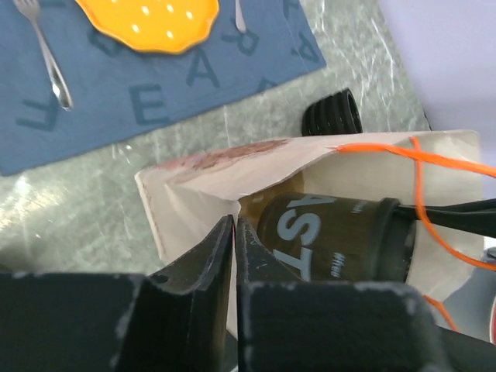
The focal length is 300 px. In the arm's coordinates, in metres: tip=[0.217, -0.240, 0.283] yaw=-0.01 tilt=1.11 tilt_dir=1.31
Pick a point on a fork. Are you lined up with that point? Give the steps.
Fork: pixel (57, 83)
Spot straight below the gripper: (148, 232)
Offset right in the picture: about -0.117 m
Offset up in the picture: about 0.170 m
Picture right, in the arm's axes = (cos(yaw), sin(yaw)) = (cos(-0.01), sin(-0.01)) = (1.000, -0.010)
Picture up, in the arm's axes = (-sin(yaw), cos(yaw)) = (0.010, 1.000)
Move = offset right * picture right + offset up * picture up = -0.117 * (1.000, -0.010) + 0.170 * (0.010, 1.000) = (-0.115, 0.171) m
New position = tip + move = (0.217, -0.240) + (-0.115, 0.171) = (0.102, -0.069) m
Distance to move = sqrt((-0.115)^2 + 0.171^2) = 0.206 m
Lined up (within 0.02 m)? 0.206 >= 0.02, so no
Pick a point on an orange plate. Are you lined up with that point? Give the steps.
Orange plate: pixel (167, 26)
Spot straight below the gripper: (148, 232)
Offset right in the picture: about 0.002 m
Offset up in the picture: about 0.278 m
Picture right, in the arm's axes = (cos(yaw), sin(yaw)) = (cos(-0.01), sin(-0.01)) = (1.000, -0.010)
Picture up, in the arm's axes = (-sin(yaw), cos(yaw)) = (0.010, 1.000)
Move = offset right * picture right + offset up * picture up = 0.002 * (1.000, -0.010) + 0.278 * (0.010, 1.000) = (0.005, 0.278) m
New position = tip + move = (0.217, -0.240) + (0.005, 0.278) = (0.222, 0.038) m
Distance to move = sqrt(0.005^2 + 0.278^2) = 0.278 m
Lined up (within 0.02 m)? 0.278 >= 0.02, so no
